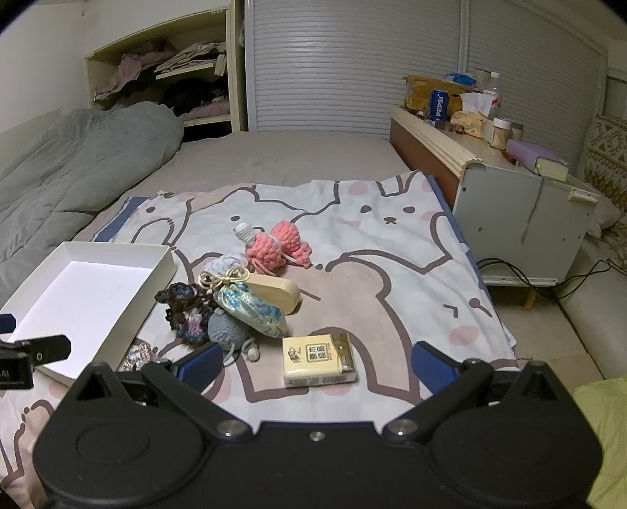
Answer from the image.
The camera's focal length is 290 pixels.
Q1. Which is more close to camera, the cartoon bear blanket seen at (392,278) or the gold packet?
a: the gold packet
b: the cartoon bear blanket
A1. a

Q2. Estimate the gold packet's real width, not how big it looks in the image.
a: 4 cm
b: 2 cm
c: 7 cm
A2. c

Q3. Tell me the distance from the viewpoint to the shallow white box.
a: 40 cm
b: 57 cm
A3. a

